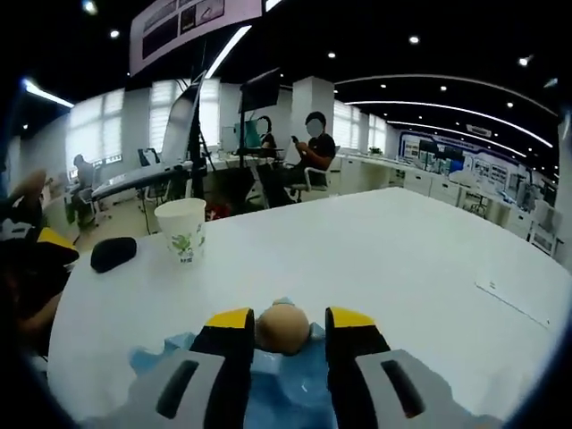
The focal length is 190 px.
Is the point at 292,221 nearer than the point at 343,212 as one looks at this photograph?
Yes

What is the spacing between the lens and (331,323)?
0.284ft

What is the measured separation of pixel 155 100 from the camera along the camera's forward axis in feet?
8.947

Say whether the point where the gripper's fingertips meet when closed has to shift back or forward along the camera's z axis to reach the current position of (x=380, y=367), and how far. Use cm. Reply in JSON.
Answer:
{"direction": "back", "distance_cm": 8.1}

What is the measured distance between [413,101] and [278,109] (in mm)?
3773

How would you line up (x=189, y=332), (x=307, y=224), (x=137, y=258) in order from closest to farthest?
(x=189, y=332) → (x=137, y=258) → (x=307, y=224)

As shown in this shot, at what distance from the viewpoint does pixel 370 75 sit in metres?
2.845

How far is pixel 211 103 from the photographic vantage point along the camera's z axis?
3399 millimetres

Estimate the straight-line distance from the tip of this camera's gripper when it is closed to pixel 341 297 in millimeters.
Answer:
127

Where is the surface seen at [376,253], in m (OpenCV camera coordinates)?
(0.166, 0.059, 0.328)

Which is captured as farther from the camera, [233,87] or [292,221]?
[233,87]

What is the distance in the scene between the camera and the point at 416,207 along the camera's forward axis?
588 mm

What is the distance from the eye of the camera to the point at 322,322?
0.634ft

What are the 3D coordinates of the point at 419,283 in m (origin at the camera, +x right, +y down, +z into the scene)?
(0.198, 0.094, 0.226)

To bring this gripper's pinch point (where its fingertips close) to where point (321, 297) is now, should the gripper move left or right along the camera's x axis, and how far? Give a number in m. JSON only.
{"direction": "right", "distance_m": 0.031}

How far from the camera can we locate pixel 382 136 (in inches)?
213.63

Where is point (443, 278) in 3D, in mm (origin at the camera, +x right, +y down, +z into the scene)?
(252, 92, 221)

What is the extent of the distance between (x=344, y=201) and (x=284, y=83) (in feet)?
13.963

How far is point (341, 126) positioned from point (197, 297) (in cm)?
613.0

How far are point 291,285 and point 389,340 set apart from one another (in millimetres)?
155

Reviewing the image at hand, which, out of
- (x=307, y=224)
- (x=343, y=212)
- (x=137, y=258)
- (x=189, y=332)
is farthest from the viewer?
(x=343, y=212)

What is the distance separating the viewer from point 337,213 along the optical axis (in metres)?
0.574

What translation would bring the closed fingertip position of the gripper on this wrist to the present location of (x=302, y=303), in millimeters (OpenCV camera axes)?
(6, 49, 98)

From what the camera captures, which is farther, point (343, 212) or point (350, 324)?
point (343, 212)

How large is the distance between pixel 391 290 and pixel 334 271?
98 mm

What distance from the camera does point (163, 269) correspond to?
0.984 ft

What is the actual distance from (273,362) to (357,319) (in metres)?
0.080
